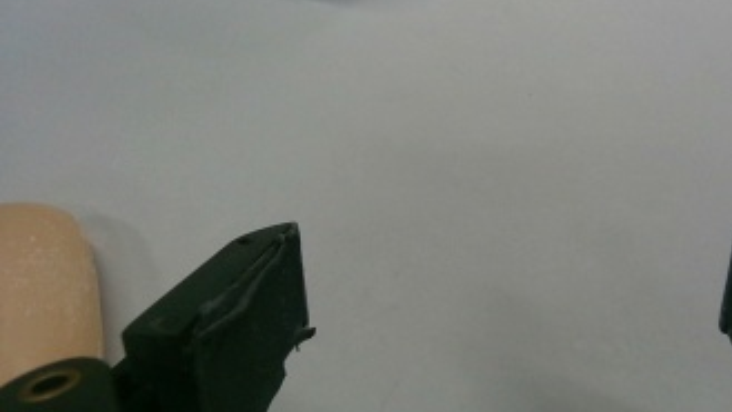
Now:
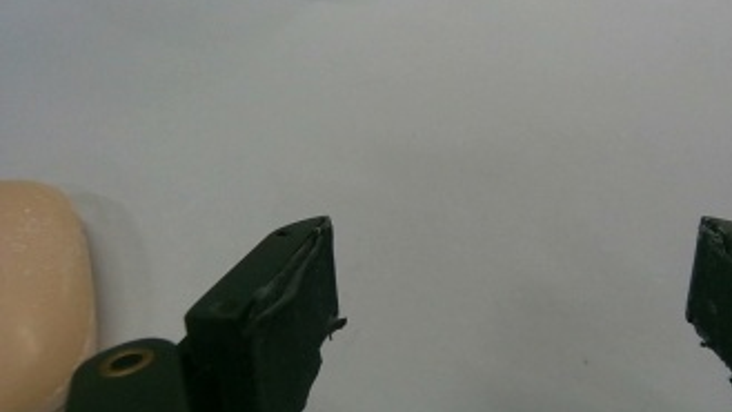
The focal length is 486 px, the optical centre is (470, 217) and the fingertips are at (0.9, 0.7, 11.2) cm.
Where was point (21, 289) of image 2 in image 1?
[19, 332]
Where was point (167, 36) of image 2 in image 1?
[189, 43]
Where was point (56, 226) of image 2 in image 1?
[63, 256]
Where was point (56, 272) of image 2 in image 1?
[60, 312]
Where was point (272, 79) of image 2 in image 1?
[298, 90]
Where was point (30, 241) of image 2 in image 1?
[33, 275]
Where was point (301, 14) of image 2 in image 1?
[330, 21]
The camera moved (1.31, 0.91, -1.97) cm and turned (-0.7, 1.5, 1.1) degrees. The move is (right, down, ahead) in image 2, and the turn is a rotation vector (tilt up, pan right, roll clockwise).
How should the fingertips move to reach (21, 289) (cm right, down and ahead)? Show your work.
Match in image 1: (19, 332)
Lens distortion: small
Corrected for the turn = (19, 332) rotated by (0.7, -1.5, -1.1) degrees = (-2, 337)
Parallax in y = 337 - 289 = 48 px
Pixels from centre = 337 - 217 = 120 px
Depth = (focal length * move down - pixels from centre * move ahead) / parallax = (486 * 0.91 - 120 * (-1.97)) / 48 = (442.26 - (-236.4)) / 48 = 678.66 / 48 = 14.1 cm
Right of the camera ~ -13.2 cm
Down from the camera ~ 2.1 cm
From the fingertips = (right, down, depth) - fingertips = (-13.2, 2.1, 14.1) - (0.9, 0.7, 11.2) = (-14.1, 1.4, 2.9) cm
Between the fingers? no
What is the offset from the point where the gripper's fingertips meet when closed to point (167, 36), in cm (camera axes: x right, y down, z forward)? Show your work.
Match in image 1: (189, 43)
Lens distortion: small
Corrected for the turn = (189, 43) rotated by (0.7, -1.5, -1.1) degrees = (167, 39)
Parallax in y = 39 - 36 = 3 px, too small to triangulate
Depth by eye ~ 24.7 cm
Right of the camera ~ -15.6 cm
Down from the camera ~ -9.3 cm
From the fingertips = (right, down, depth) - fingertips = (-15.6, -9.3, 24.7) - (0.9, 0.7, 11.2) = (-16.5, -10.0, 13.5) cm
Between the fingers? no
